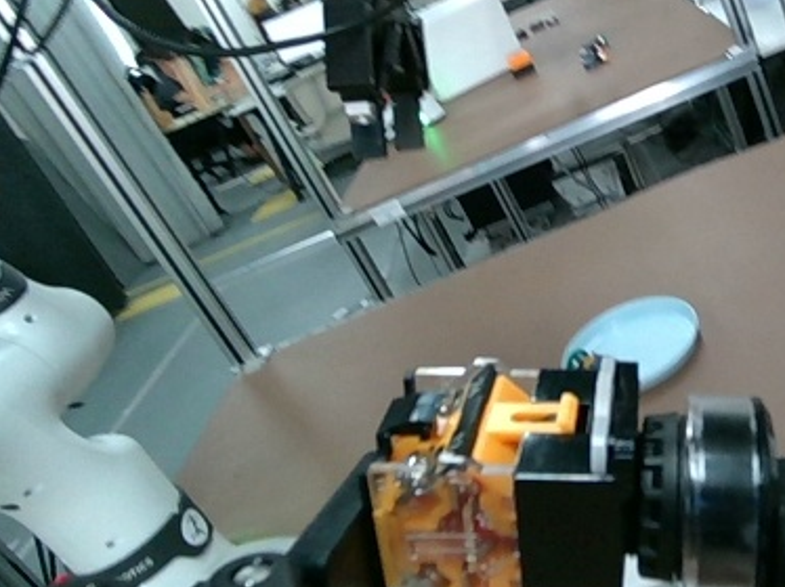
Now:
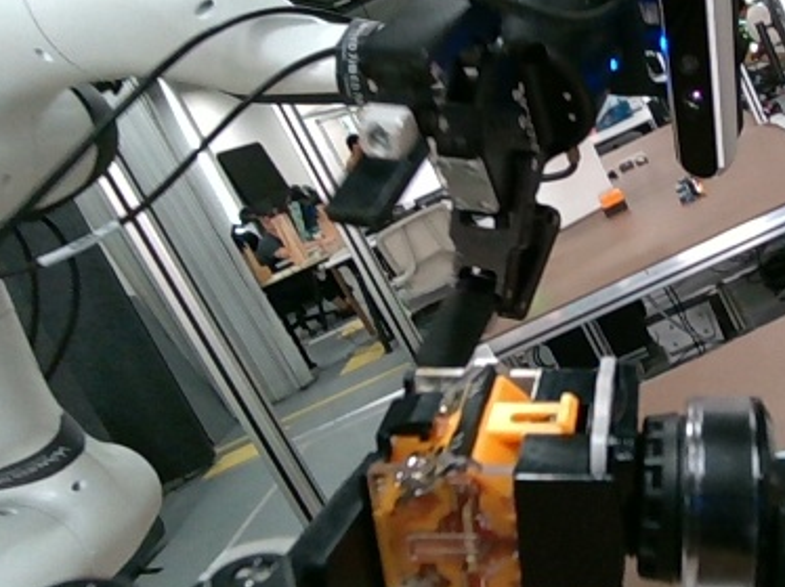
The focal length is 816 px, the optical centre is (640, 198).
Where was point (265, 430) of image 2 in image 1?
[187, 275]
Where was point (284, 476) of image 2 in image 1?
[209, 317]
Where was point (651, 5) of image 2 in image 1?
moved
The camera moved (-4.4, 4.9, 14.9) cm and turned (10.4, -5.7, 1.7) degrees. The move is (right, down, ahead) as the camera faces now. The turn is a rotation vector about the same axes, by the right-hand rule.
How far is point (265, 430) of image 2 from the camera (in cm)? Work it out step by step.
In image 1: (187, 275)
Lens distortion: small
Without the rotation = (187, 275) rotated by (-10.4, 5.7, -1.7) degrees = (279, 433)
Disparity in x = 279 - 265 = 14 px
Pixels from centre = 279 - 640 = -361 px
Depth = (focal length · move right - pixels from centre · move ahead) / disparity = (816 · (-4.4) - (-361) · 14.9) / 14 = (-3590.4 - (-5378.9)) / 14 = 1788.5 / 14 = 127.8 cm
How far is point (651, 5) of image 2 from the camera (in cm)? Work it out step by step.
In image 1: it moved, so can't triangulate
Depth ≈ 35.3 cm
